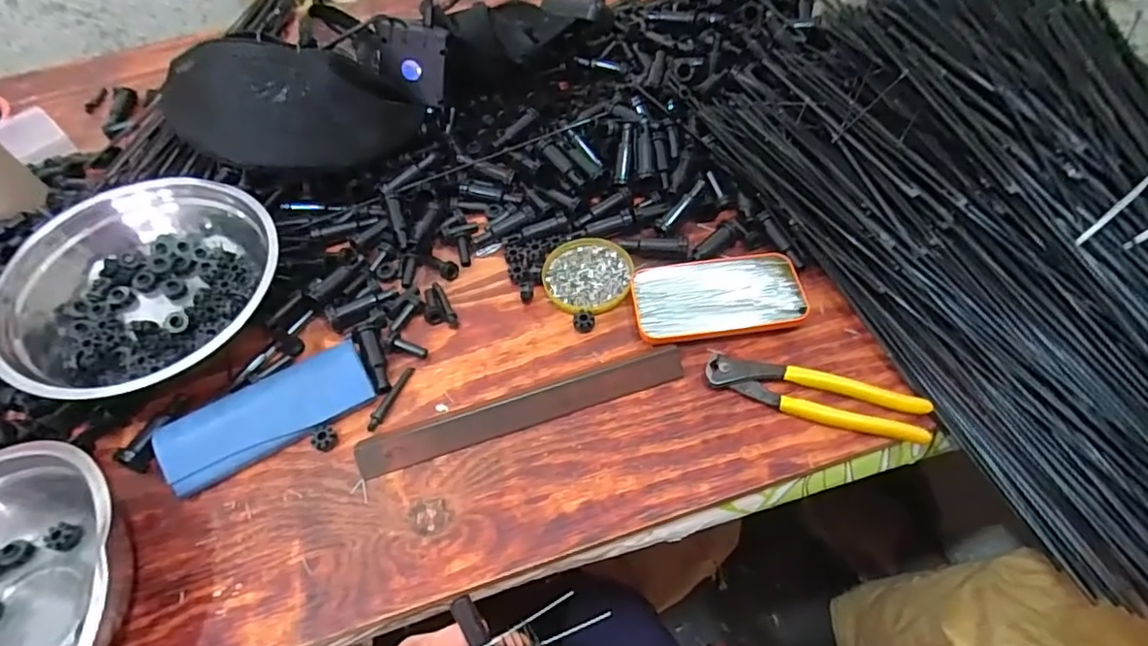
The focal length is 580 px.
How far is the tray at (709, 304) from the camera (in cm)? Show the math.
Opposite edges: (634, 308), (803, 287)
Physical size parallel to the image plane ≈ 15.1 cm
Size in pixels = √((803 − 634)² + (308 − 287)²) = 170 px
Depth = focal length × physical size ÷ size in pixels = 580 × 15.1 ÷ 170 = 51.5 cm
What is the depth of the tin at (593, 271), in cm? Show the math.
Opposite edges: (541, 273), (634, 273)
Physical size parallel to the image plane ≈ 8.7 cm
Size in pixels = 634 − 541 = 93 px
Depth = focal length × physical size ÷ size in pixels = 580 × 8.7 ÷ 93 = 54.3 cm
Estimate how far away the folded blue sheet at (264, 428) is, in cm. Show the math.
Opposite edges: (160, 469), (365, 367)
Physical size parallel to the image plane ≈ 18.4 cm
Size in pixels = √((365 − 160)² + (469 − 367)²) = 229 px
Depth = focal length × physical size ÷ size in pixels = 580 × 18.4 ÷ 229 = 46.6 cm
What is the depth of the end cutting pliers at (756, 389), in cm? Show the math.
Opposite edges: (705, 374), (930, 431)
Physical size parallel to the image plane ≈ 18.2 cm
Size in pixels = √((930 − 705)² + (431 − 374)²) = 232 px
Depth = focal length × physical size ÷ size in pixels = 580 × 18.2 ÷ 232 = 45.5 cm
